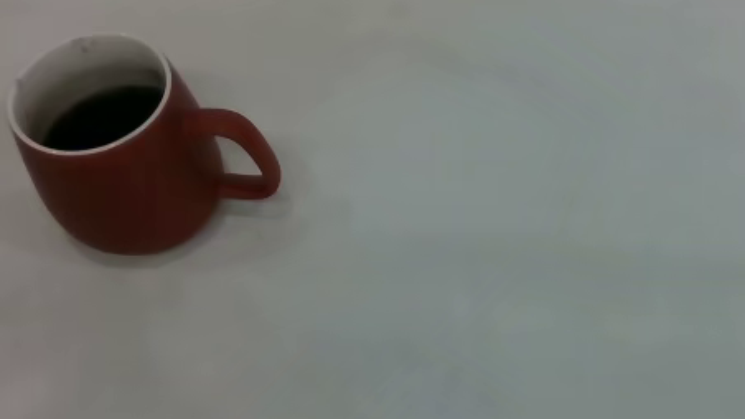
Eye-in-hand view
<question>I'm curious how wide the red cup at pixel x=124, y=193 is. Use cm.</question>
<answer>9.2</answer>
